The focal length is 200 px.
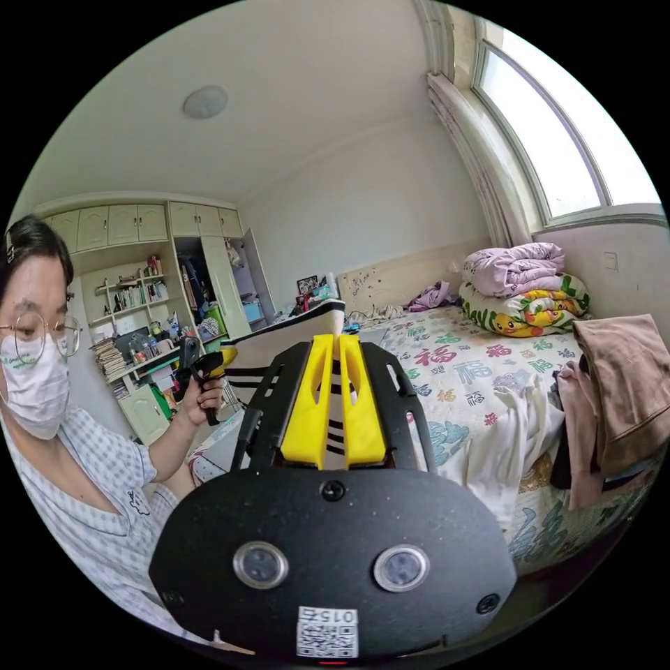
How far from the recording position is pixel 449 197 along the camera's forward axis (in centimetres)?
214.5

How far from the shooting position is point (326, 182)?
2.783m

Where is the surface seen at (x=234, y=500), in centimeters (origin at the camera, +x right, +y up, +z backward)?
(-2.7, -4.5, -4.0)

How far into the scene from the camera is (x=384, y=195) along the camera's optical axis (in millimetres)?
2527

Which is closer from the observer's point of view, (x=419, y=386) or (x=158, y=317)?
(x=419, y=386)

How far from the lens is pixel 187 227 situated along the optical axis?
256.3 centimetres

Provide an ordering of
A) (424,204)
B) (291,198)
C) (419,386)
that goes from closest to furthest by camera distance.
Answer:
(419,386) < (424,204) < (291,198)

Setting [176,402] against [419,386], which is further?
[176,402]

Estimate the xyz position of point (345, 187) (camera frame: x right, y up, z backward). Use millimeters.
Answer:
(224, 2532, -2708)

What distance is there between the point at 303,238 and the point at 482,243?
2.919m

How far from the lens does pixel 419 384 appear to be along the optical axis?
3.221ft

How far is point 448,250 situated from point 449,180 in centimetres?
112.8

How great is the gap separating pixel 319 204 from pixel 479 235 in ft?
8.631

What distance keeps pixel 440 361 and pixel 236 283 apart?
396.9cm

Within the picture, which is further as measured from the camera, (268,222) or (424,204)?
(268,222)

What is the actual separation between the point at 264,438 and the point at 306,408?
0.78 inches

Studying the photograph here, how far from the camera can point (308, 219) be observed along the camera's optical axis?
3101 mm

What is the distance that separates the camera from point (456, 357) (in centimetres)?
110.7

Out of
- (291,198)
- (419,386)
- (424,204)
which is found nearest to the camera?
(419,386)

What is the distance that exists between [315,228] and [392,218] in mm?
1322

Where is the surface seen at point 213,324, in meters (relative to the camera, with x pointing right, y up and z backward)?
(-2.101, 0.282, -3.149)

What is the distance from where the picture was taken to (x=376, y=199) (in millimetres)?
2598

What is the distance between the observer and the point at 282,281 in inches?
144.08
